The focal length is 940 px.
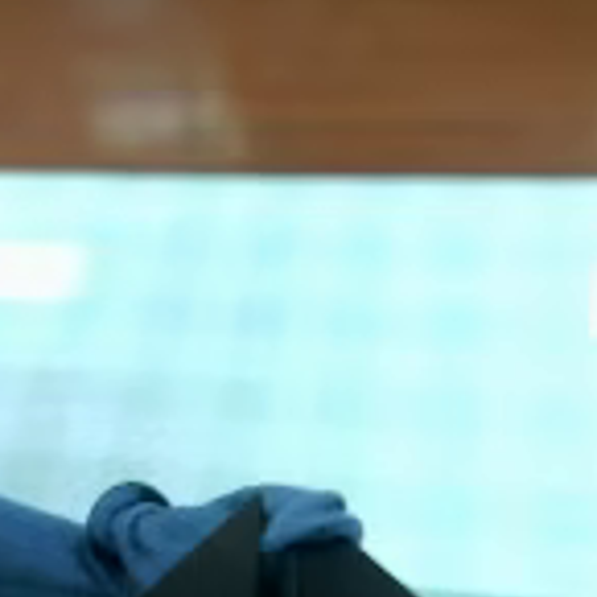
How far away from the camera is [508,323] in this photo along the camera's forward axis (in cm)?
73.2

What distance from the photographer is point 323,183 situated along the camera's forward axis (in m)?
0.835

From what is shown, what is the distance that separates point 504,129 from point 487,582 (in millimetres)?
410

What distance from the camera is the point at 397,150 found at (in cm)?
84.2

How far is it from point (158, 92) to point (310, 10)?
0.174 metres

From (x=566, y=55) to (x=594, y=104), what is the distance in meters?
0.064

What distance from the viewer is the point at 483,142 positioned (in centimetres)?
83.7

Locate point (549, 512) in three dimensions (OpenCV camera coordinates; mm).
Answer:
(168, 144, 633)

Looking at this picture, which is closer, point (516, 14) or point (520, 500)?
point (520, 500)

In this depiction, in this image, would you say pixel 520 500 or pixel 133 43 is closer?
pixel 520 500

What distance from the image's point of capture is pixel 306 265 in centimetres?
78.7

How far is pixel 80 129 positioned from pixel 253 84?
17.0cm

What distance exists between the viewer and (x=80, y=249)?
2.705 feet

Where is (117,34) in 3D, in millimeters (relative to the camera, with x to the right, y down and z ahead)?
(-183, -266, 959)

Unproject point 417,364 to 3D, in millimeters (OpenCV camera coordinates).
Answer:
(91, 50, 719)

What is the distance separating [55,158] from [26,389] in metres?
0.244

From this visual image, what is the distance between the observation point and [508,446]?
26.27 inches

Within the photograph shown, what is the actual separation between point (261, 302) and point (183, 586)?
0.625 meters

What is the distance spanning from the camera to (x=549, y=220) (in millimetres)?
786

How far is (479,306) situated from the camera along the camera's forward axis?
29.27 inches
